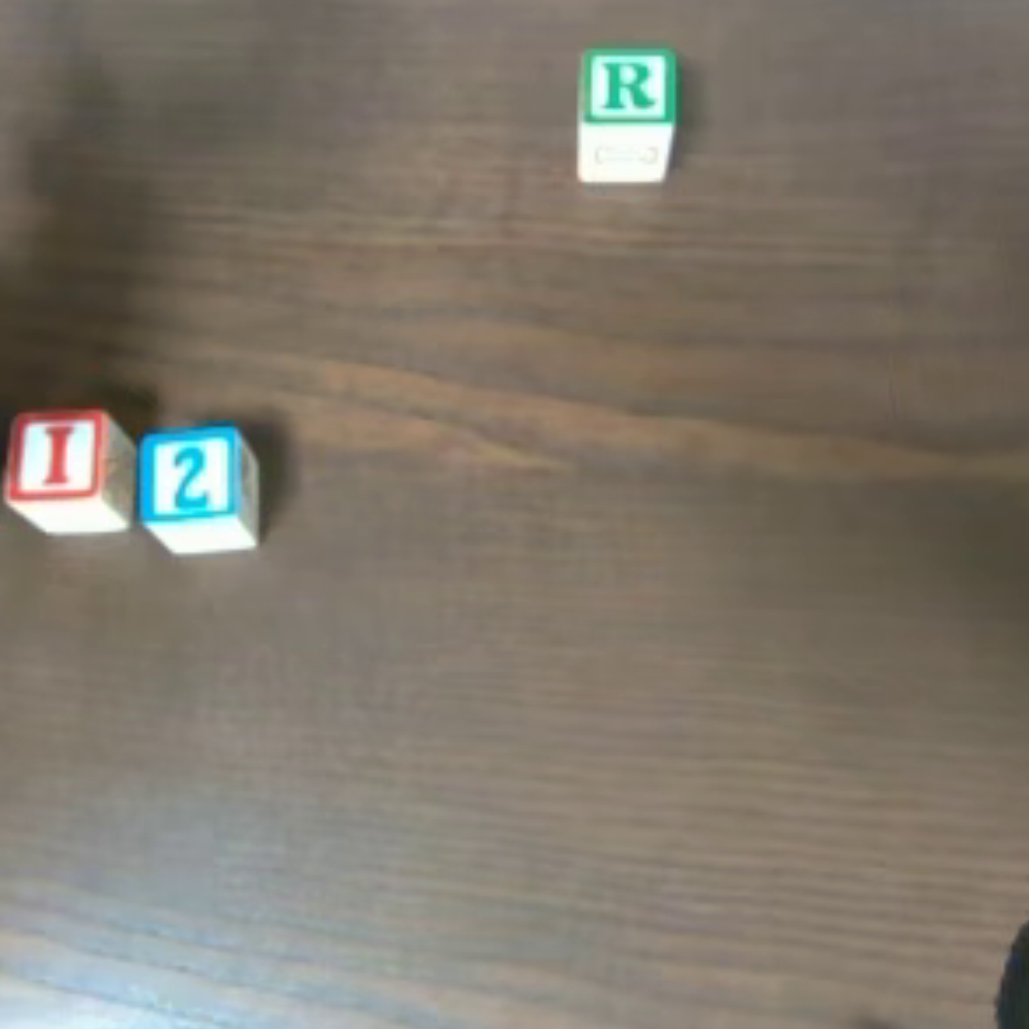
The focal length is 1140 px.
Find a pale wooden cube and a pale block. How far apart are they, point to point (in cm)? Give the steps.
Pale wooden cube: pixel (68, 491), depth ≈ 34.4 cm
Pale block: pixel (201, 467), depth ≈ 34.3 cm
Offset in the image plane ≈ 4.1 cm
Depth offset = 34.4 - 34.3 = 0.1 cm
Total distance = √(offset in the image plane² + depth offset²) = √(4.1² + 0.1²) = 4.1 cm
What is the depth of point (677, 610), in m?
0.350
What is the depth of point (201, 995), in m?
0.333
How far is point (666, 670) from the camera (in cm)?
34.5
